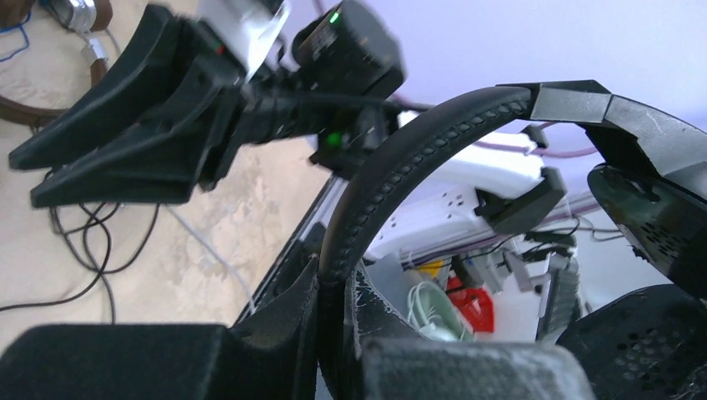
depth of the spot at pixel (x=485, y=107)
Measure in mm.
roughly 103mm
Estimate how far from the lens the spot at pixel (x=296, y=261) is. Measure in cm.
roughly 64.8cm
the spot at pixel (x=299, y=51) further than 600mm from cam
no
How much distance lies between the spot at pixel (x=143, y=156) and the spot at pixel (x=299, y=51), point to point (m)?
roughly 0.126m
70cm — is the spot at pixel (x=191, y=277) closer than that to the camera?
yes
